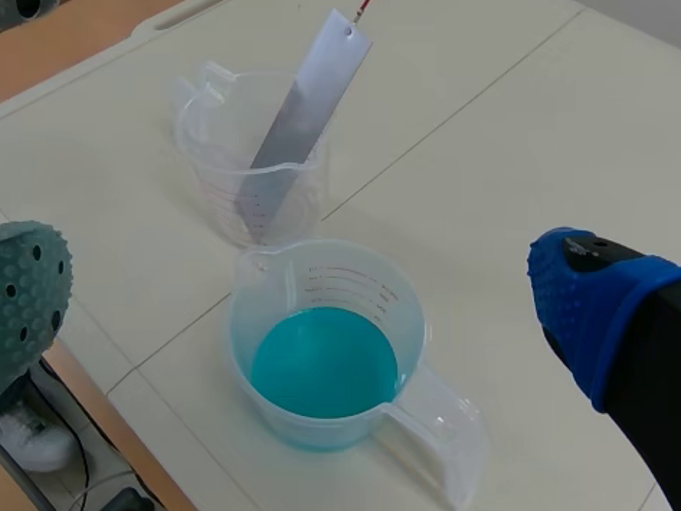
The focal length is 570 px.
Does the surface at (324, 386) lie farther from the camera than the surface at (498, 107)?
No
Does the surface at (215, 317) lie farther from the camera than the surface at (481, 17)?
No
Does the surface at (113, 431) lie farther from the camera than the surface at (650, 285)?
Yes
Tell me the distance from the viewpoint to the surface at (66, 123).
Seen from the camera, the surface at (66, 123) lies at a depth of 451 millimeters.
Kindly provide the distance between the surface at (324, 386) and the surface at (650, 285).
A straight line from the surface at (324, 386) to the surface at (650, 285) would be 252 millimeters long.
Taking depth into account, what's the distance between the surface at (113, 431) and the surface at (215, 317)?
Measured point to point, the surface at (113, 431) and the surface at (215, 317) are 86 millimeters apart.
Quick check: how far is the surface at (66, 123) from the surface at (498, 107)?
Taking depth into account, the surface at (66, 123) and the surface at (498, 107) are 354 millimeters apart.
